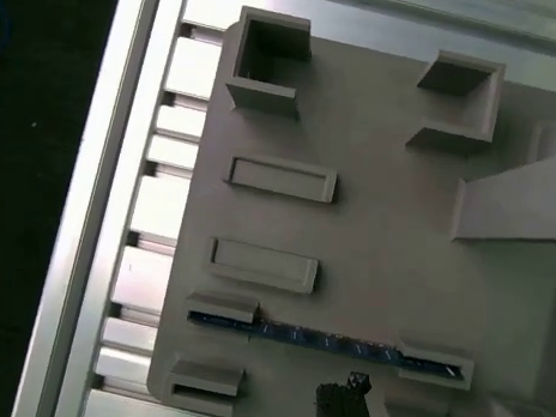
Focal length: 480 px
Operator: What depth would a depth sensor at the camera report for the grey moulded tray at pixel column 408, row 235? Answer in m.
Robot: About 0.250 m.
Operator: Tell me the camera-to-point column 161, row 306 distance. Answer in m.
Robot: About 0.261 m.
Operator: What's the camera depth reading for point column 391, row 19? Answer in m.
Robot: About 0.263 m.
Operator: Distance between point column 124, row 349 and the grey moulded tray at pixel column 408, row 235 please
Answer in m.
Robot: About 0.166 m.
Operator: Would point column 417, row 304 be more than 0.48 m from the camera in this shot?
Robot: No.
